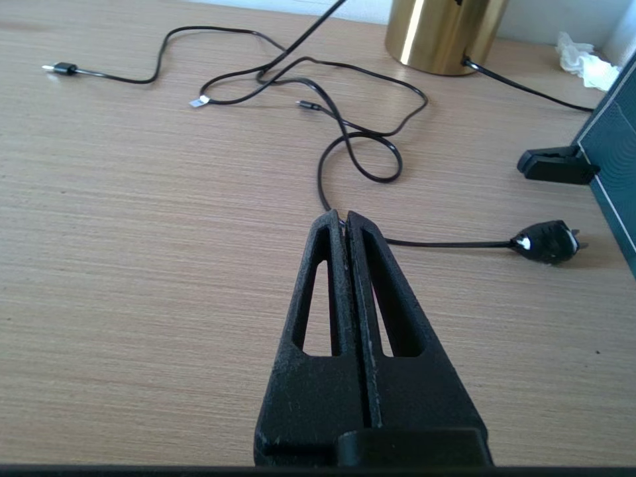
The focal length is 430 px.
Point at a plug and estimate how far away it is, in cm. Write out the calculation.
Pixel: (545, 242)
Edges: (541, 223), (554, 264)
Apparent size = √((554 - 541)² + (264 - 223)²) = 43 px
True size ≈ 3.0 cm
Distance from the camera = focal length × true size / apparent size = 430 × 3.0 / 43 = 30.0 cm
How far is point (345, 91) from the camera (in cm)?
44.0
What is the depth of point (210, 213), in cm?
31.7
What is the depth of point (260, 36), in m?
0.49
